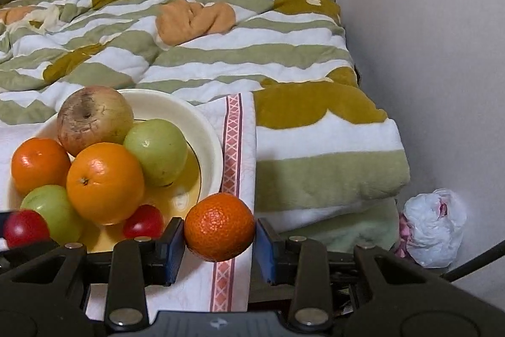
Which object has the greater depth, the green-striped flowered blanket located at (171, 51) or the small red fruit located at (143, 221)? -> The green-striped flowered blanket
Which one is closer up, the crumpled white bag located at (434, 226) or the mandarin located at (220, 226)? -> The mandarin
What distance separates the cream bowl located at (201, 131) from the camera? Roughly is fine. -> 0.28 m
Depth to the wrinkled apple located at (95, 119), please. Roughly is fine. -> 0.25 m
